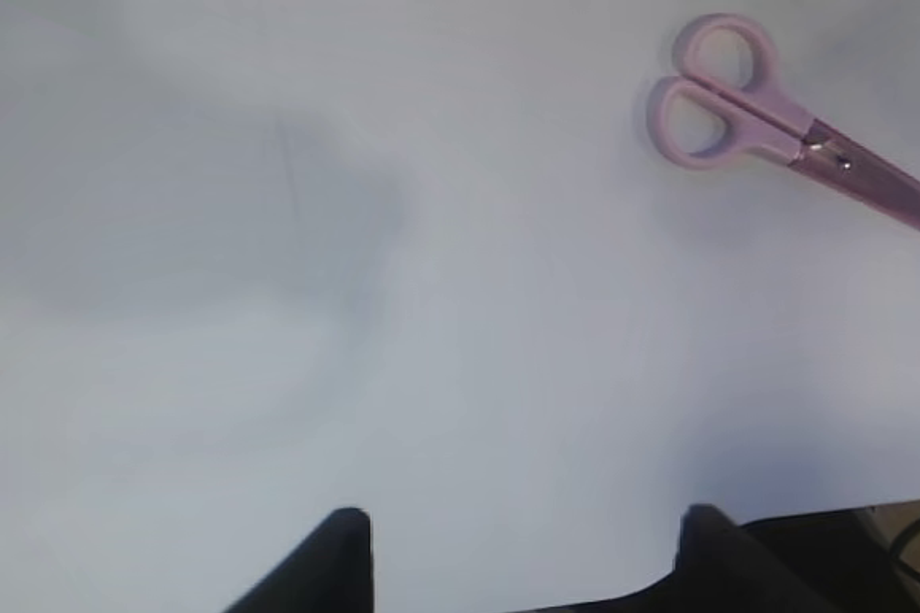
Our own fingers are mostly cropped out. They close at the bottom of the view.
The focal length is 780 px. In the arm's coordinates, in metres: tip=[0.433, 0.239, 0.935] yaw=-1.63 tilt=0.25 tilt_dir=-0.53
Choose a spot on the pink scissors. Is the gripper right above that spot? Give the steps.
Pink scissors: at (793, 135)
Going straight down, the gripper lands at: (465, 383)
Error right in the picture: about 0.117 m
Error up in the picture: about 0.090 m
Picture right, in the arm's axes = (cos(yaw), sin(yaw)) = (cos(-1.63), sin(-1.63)) = (-0.059, -0.998)
Picture up, in the arm's axes = (-sin(yaw), cos(yaw)) = (0.998, -0.059)
Move = error right * picture right + error up * picture up = 0.117 * (-0.059, -0.998) + 0.090 * (0.998, -0.059) = (0.083, -0.122) m
New position = tip + move = (0.433, 0.239) + (0.083, -0.122) = (0.516, 0.117) m
Distance to move = sqrt(0.083^2 + (-0.122)^2) = 0.148 m
Lined up (within 0.02 m)? 0.148 >= 0.02, so no
